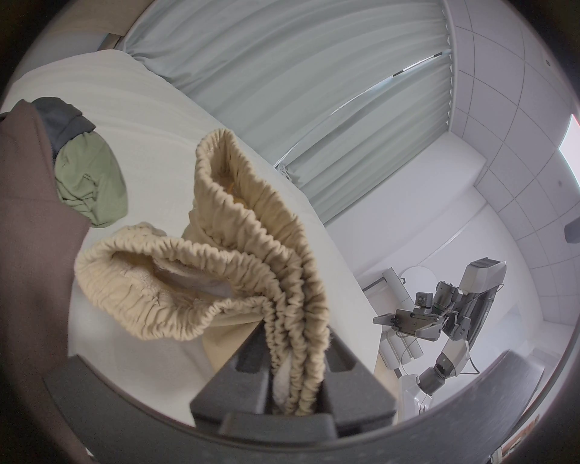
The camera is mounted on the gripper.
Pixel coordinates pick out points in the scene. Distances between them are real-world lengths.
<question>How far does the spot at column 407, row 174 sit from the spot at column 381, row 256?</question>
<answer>126 centimeters</answer>
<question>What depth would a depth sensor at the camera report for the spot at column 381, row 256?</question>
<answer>212 centimeters</answer>
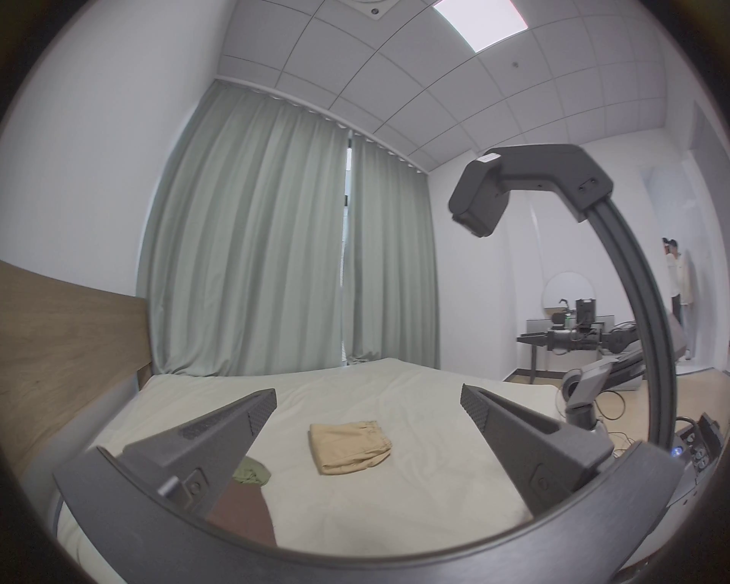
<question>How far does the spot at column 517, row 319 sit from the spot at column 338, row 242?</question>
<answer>241 centimeters</answer>
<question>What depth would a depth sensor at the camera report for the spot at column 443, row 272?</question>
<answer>240 centimeters</answer>
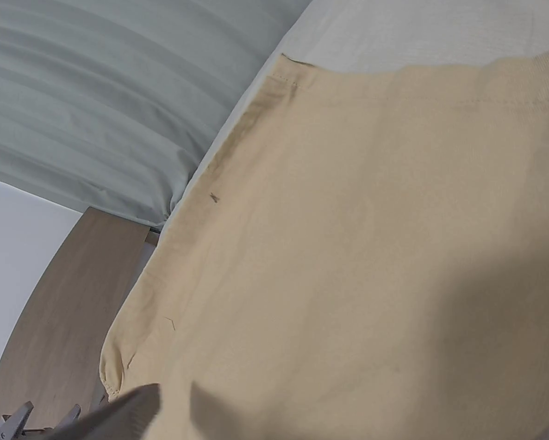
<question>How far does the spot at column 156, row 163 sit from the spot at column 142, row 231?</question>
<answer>41 centimeters</answer>
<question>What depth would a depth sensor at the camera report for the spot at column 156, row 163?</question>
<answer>111 centimeters</answer>
